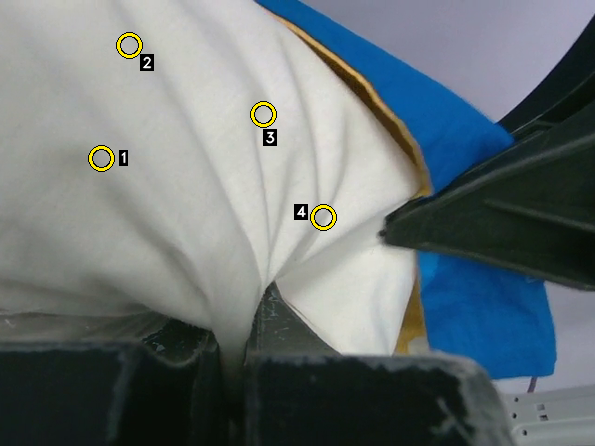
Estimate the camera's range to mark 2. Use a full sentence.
The range from the camera to mark 2 is 9.7 cm.

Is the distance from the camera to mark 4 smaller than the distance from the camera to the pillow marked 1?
no

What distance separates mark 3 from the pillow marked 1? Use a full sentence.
The 3D distance between mark 3 and the pillow marked 1 comes to 4.5 cm.

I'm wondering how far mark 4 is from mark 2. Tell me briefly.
Straight-line distance, mark 2 to mark 4: 7.2 cm.

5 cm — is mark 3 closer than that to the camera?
no

